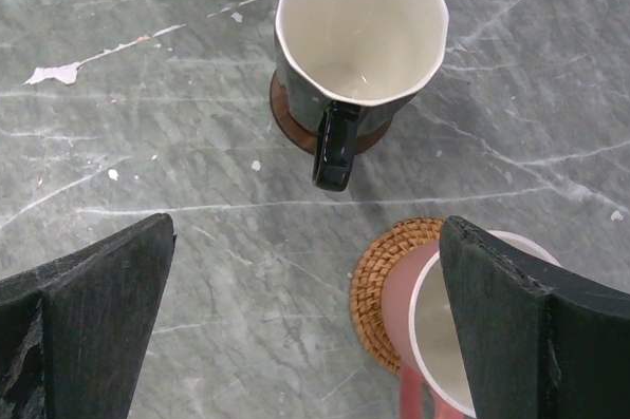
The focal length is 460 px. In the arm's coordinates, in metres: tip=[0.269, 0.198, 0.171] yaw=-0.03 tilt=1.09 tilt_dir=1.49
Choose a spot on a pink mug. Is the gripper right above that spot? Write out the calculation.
Pink mug: pixel (412, 293)
Going straight down, the gripper lands at: (291, 251)
Offset right in the image ≈ 0.052 m
Offset up in the image ≈ -0.023 m
Image right, in the arm's axes = (cos(yaw), sin(yaw)) = (cos(-0.03), sin(-0.03)) = (1.000, -0.030)
Image up, in the arm's axes = (-sin(yaw), cos(yaw)) = (0.030, 1.000)
Move = offset right * image right + offset up * image up = 0.052 * (1.000, -0.030) + (-0.023) * (0.030, 1.000) = (0.051, -0.025) m
Target = tip + move = (0.269, 0.198) + (0.051, -0.025) = (0.320, 0.173) m
Length of the move = sqrt(0.051^2 + (-0.025)^2) = 0.057 m
Lined up (within 0.02 m)? 0.057 >= 0.02, so no
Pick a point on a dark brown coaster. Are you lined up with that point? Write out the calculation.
Dark brown coaster: pixel (303, 140)
Going straight down, the gripper lands at: (291, 251)
Offset right in the image ≈ 0.008 m
Offset up in the image ≈ 0.074 m
Image right, in the arm's axes = (cos(yaw), sin(yaw)) = (cos(-0.03), sin(-0.03)) = (1.000, -0.030)
Image up, in the arm's axes = (-sin(yaw), cos(yaw)) = (0.030, 1.000)
Move = offset right * image right + offset up * image up = 0.008 * (1.000, -0.030) + 0.074 * (0.030, 1.000) = (0.010, 0.074) m
Target = tip + move = (0.269, 0.198) + (0.010, 0.074) = (0.279, 0.272) m
Length of the move = sqrt(0.010^2 + 0.074^2) = 0.075 m
Lined up (within 0.02 m)? 0.075 >= 0.02, so no
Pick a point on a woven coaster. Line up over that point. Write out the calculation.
Woven coaster: pixel (412, 232)
Going straight down, the gripper lands at: (291, 251)
Offset right in the image ≈ 0.084 m
Offset up in the image ≈ 0.013 m
Image right, in the arm's axes = (cos(yaw), sin(yaw)) = (cos(-0.03), sin(-0.03)) = (1.000, -0.030)
Image up, in the arm's axes = (-sin(yaw), cos(yaw)) = (0.030, 1.000)
Move = offset right * image right + offset up * image up = 0.084 * (1.000, -0.030) + 0.013 * (0.030, 1.000) = (0.084, 0.010) m
Target = tip + move = (0.269, 0.198) + (0.084, 0.010) = (0.353, 0.208) m
Length of the move = sqrt(0.084^2 + 0.010^2) = 0.085 m
Already lined up (within 0.02 m)? 0.085 >= 0.02, so no
